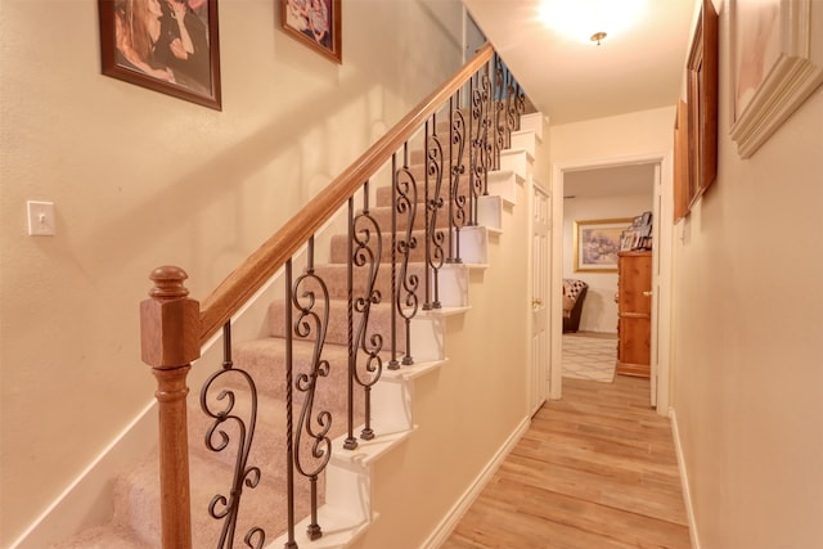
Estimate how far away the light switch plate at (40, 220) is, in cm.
148.2
